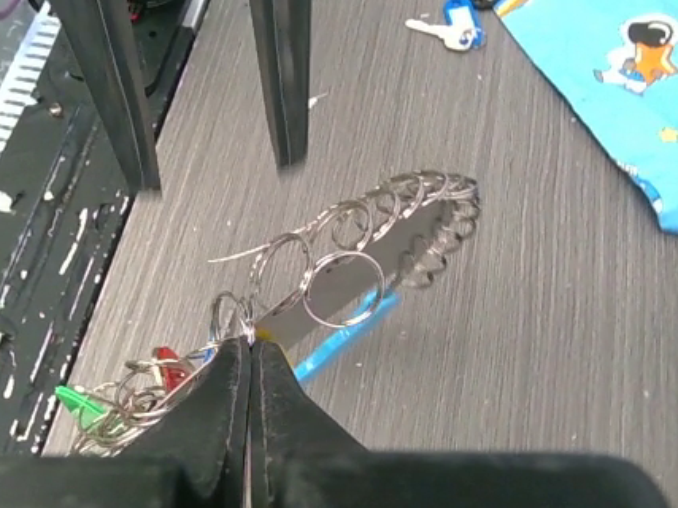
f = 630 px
**Question:** Determine if the end effector, advanced 500 mm along its pointing direction, would still be short of the blue-headed key located at [451, 27].
**Answer:** No

**Question:** how far in front of the tool tip is the blue cartoon-print cloth located at [651, 67], along the approach
[millimetres] Digits only.
**Answer:** 323

**Question:** lateral offset of the blue cartoon-print cloth located at [651, 67] from the gripper fingers in millimetres? Digits only. Count right as positive.
**Answer:** 286

**Question:** My fingers vs the blue-headed key located at [451, 27]: how far apart, left to right in millimetres? Digits only. Use signs: + is right.
**Answer:** 149

